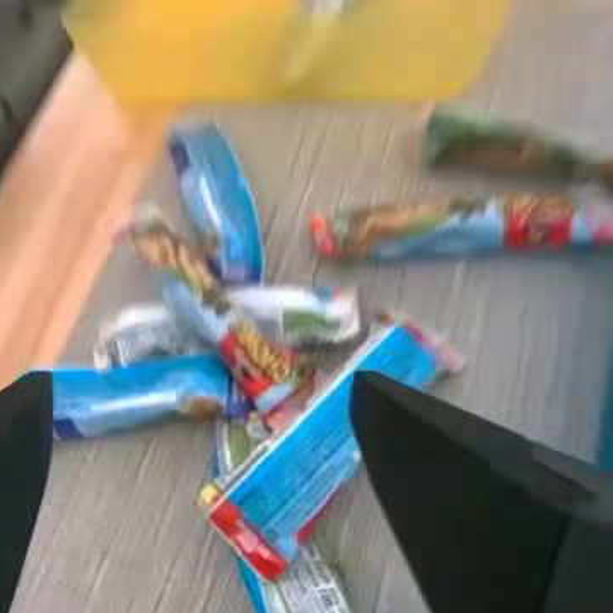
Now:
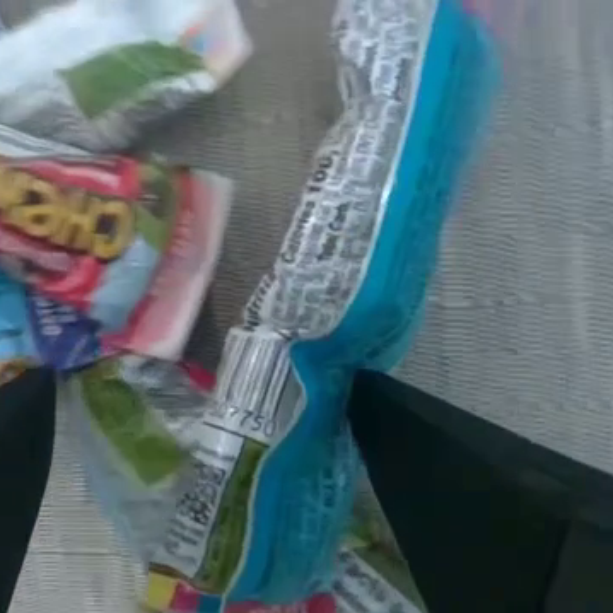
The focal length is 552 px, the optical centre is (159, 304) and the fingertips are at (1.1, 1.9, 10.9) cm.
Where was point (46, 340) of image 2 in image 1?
[230, 401]
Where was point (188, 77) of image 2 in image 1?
[330, 333]
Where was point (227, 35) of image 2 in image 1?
[352, 323]
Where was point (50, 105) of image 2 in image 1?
[272, 319]
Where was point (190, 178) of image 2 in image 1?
[315, 370]
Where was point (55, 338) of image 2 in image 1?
[234, 402]
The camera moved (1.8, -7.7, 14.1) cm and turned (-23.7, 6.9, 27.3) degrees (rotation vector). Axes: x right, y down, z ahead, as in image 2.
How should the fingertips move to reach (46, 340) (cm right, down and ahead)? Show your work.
In image 1: (230, 401)
Lens distortion: small
Corrected for the turn = (230, 401) rotated by (23.7, -6.9, -27.3) degrees = (148, 149)
Shift in y = 149 - 340 = -191 px
Pixels from centre = 149 - 304 = -155 px
Depth = (focal length * move down - pixels from centre * move ahead) / shift = (552 * (-7.7) - (-155) * 14.1) / (-191) = (-4250.4 - (-2185.5)) / (-191) = -2064.9 / (-191) = 10.8 cm
Right of the camera = (x - centre x) * depth / focal length = (46 - 159) * 10.8 / 552 = -2.2 cm
Down from the camera = (y - centre y) * depth / focal length = (340 - 304) * 10.8 / 552 = 0.7 cm
From the fingertips = (right, down, depth) - fingertips = (-2.2, 0.7, 10.8) - (1.1, 1.9, 10.9) = (-3.3, -1.2, -0.1) cm
If I closed now, would that point be between the fingertips? maybe
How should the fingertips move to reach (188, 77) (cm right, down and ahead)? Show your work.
In image 1: (330, 333)
Lens distortion: small
Corrected for the turn = (330, 333) rotated by (23.7, -6.9, -27.3) degrees = (211, 33)
Shift in y = 33 - 77 = -44 px
Pixels from centre = 33 - 304 = -271 px
Depth = (focal length * move down - pixels from centre * move ahead) / shift = (552 * (-7.7) - (-271) * 14.1) / (-44) = (-4250.4 - (-3821.1)) / (-44) = -429.3 / (-44) = 9.8 cm
Right of the camera = (x - centre x) * depth / focal length = (188 - 159) * 9.8 / 552 = 0.5 cm
Down from the camera = (y - centre y) * depth / focal length = (77 - 304) * 9.8 / 552 = -4.0 cm
From the fingertips = (right, down, depth) - fingertips = (0.5, -4.0, 9.8) - (1.1, 1.9, 10.9) = (-0.6, -5.9, -1.1) cm
If I closed now, would that point be between the fingertips? no
